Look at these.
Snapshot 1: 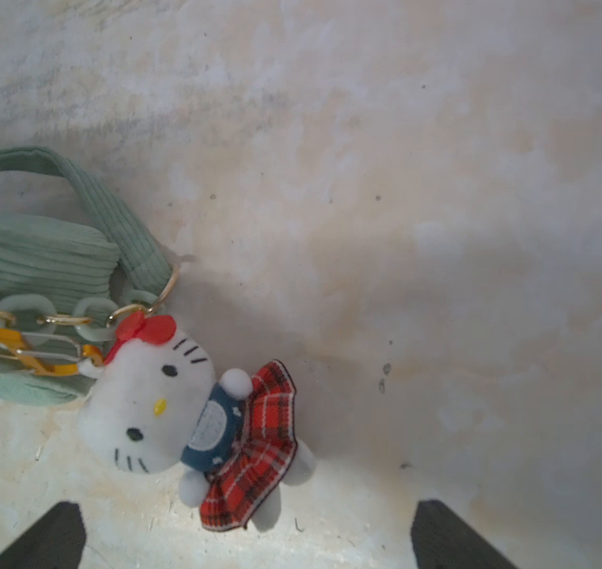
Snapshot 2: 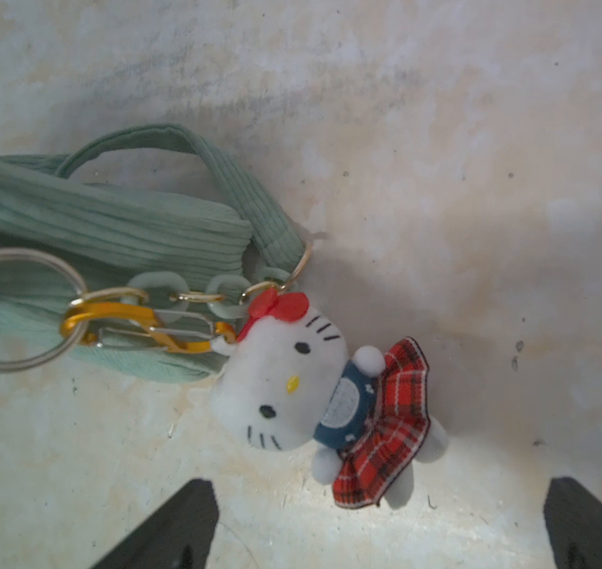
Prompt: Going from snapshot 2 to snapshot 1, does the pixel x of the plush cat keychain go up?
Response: No.

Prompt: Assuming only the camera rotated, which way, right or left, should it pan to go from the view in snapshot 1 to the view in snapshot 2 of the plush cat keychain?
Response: Left.

